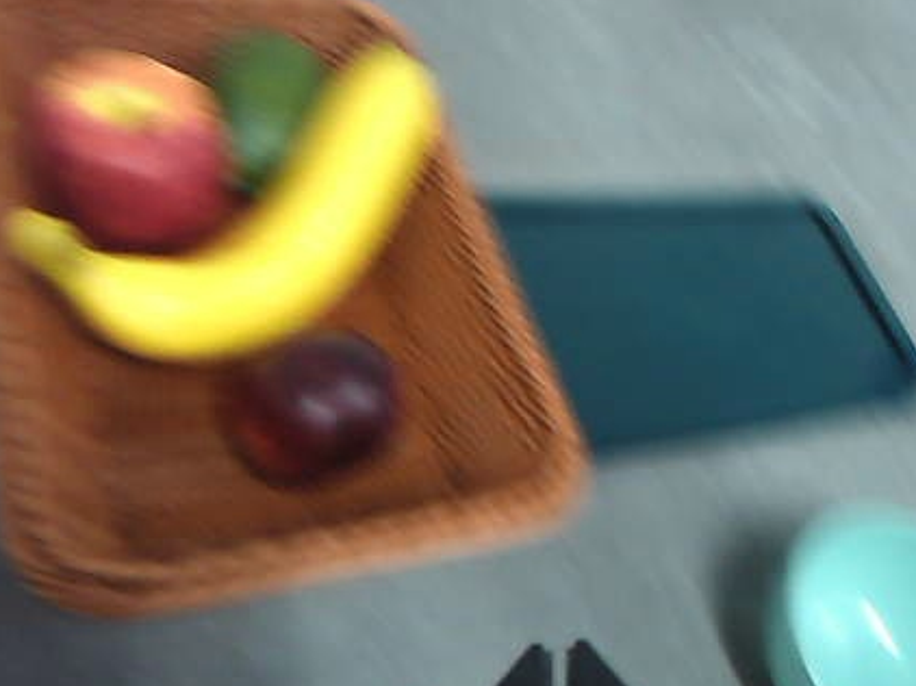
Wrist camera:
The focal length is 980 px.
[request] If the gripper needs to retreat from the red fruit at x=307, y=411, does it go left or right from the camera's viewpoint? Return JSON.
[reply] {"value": "right"}
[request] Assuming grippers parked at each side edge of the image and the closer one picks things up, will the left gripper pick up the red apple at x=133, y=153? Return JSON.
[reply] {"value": "yes"}
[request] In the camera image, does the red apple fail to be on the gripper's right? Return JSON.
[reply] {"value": "yes"}
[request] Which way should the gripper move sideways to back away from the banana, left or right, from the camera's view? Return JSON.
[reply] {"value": "right"}
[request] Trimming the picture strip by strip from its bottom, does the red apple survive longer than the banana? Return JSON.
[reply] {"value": "yes"}
